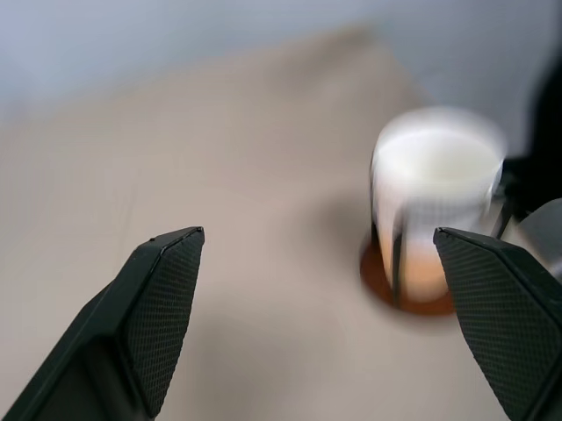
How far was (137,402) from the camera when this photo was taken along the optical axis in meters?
0.064

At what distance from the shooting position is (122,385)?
61 mm

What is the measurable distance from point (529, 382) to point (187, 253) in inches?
3.07

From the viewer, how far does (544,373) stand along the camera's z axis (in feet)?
0.198

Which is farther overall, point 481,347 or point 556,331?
point 481,347

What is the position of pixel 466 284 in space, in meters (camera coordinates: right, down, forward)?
(0.047, 0.018, 0.087)

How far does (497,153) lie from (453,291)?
15.8 cm

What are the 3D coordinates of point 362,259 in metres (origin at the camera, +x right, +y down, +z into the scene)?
(0.074, 0.043, 0.314)

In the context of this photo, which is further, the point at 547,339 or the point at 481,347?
the point at 481,347

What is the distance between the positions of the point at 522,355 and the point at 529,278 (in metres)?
0.015

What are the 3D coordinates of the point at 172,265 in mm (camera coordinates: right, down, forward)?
(-24, 12, 78)

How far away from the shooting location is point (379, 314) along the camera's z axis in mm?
280

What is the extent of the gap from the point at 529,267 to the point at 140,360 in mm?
79

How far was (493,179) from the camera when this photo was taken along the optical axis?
0.660ft

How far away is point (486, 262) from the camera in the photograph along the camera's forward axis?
0.255ft

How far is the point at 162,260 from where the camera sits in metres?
0.073

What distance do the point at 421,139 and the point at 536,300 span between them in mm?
192

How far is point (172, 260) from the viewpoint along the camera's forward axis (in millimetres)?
78

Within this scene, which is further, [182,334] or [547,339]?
[182,334]

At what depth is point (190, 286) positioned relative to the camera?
0.093 meters
